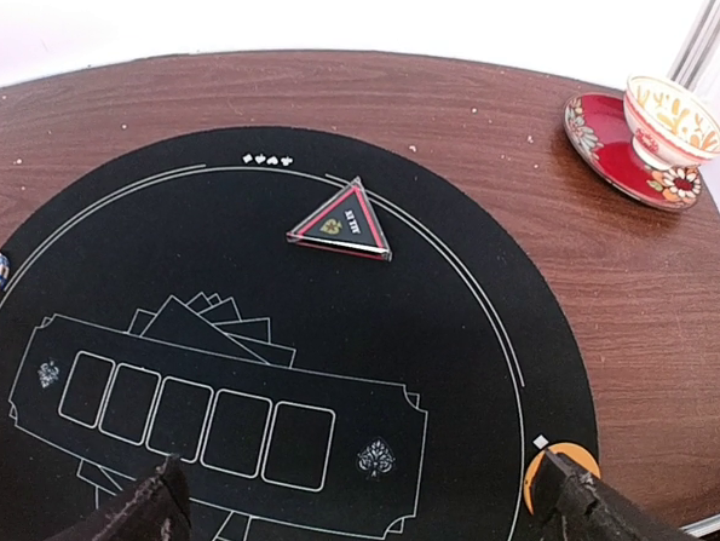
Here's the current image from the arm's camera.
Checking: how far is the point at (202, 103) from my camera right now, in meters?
around 0.357m
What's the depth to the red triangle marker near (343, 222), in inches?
around 10.7in
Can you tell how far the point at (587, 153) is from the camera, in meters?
around 0.312m
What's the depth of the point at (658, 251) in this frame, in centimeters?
around 27.8cm
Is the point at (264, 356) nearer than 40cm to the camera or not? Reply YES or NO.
YES
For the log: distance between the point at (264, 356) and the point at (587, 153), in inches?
around 12.1in
